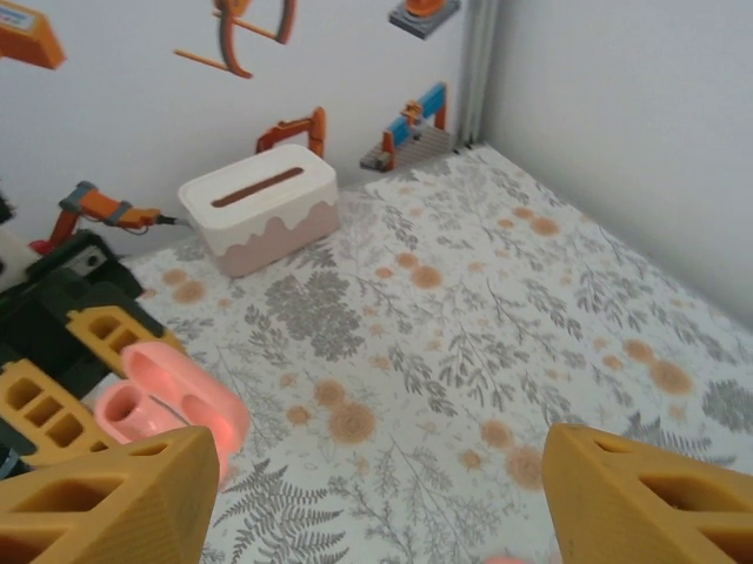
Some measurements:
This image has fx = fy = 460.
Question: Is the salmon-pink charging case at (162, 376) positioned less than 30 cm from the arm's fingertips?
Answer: yes

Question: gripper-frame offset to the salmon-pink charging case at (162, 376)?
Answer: left 8.7 cm, down 4.5 cm and forward 8.1 cm

